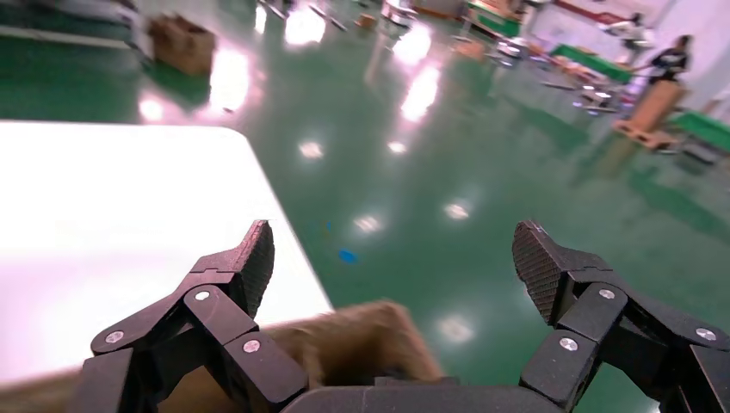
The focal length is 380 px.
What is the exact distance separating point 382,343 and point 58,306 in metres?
0.471

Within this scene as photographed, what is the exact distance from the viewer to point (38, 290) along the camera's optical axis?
0.530m

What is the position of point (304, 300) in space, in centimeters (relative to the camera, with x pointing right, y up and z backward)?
(-11.1, -15.8, -65.9)

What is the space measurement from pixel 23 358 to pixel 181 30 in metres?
2.570

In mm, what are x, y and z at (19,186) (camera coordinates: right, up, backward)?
(-614, 43, -656)

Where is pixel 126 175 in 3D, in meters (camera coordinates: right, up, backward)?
(-0.490, 0.073, -0.759)

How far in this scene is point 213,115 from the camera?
230.9cm

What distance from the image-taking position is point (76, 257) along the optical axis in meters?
0.587

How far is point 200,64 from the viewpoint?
2.620 metres

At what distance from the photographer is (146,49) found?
8.580 feet

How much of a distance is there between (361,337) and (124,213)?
0.552 metres

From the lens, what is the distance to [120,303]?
0.553 metres

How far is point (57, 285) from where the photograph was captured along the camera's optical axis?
54.3 centimetres

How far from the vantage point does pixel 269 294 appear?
0.646 m

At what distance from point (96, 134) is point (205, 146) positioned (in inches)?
8.77

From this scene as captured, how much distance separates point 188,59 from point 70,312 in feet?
8.132

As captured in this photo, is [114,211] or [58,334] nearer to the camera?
[58,334]

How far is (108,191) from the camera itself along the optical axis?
0.710m

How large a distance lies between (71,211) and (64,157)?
0.169 metres

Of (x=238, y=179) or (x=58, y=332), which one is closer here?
(x=58, y=332)
